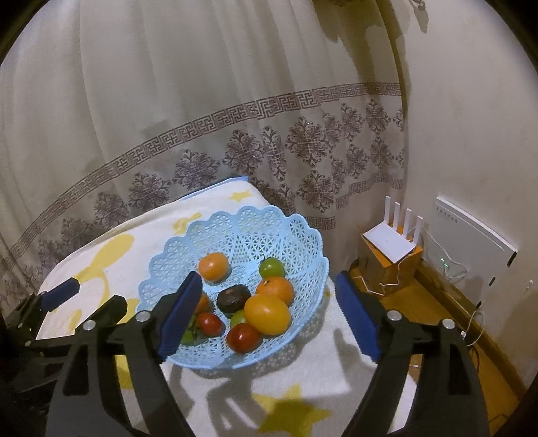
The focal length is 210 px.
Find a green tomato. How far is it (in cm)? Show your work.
Position in the image: (269, 267)
Endpoints: (259, 268), (283, 266)
Span in pixels = sqrt((283 - 259)**2 + (268 - 266)**2) = 24 px
Actual span ~ 2.8 cm
Distance = focal length * actual span / span in pixels = 210 * 2.8 / 24 = 24.5 cm
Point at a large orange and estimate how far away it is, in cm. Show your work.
Position in the image: (279, 287)
Endpoints: (260, 282), (293, 294)
Span in pixels = sqrt((293 - 260)**2 + (294 - 282)**2) = 35 px
Actual span ~ 3.5 cm
Distance = focal length * actual span / span in pixels = 210 * 3.5 / 35 = 21.0 cm
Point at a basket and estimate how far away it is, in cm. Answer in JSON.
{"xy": [251, 235], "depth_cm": 28.8}
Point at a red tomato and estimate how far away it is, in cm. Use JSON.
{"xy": [212, 326], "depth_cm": 18.6}
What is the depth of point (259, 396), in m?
0.131
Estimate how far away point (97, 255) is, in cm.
40.5
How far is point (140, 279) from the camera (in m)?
0.302
